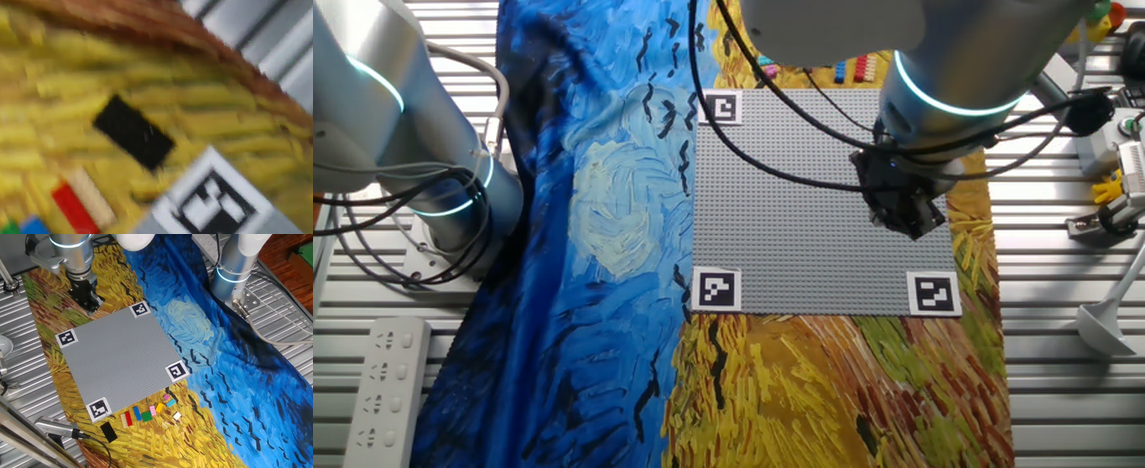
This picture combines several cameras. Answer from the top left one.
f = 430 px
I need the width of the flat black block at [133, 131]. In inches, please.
I'd estimate 1.2 inches.
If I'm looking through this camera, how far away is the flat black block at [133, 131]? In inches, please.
It's about 13.3 inches away.
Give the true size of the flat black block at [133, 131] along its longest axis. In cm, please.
Around 6.3 centimeters long.
